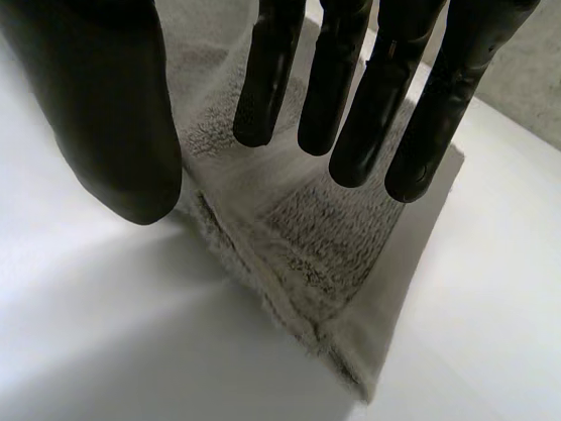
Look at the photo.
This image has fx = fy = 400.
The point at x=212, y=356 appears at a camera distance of 20.1 cm.
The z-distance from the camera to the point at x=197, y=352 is 20.0 cm.
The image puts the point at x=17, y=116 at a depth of 27.5 cm.
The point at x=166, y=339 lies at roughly 20.0 cm from the camera.
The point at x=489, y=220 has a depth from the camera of 38.5 cm.
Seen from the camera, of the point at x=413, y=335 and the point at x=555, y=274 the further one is the point at x=555, y=274.
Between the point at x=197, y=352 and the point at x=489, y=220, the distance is 31.4 cm.
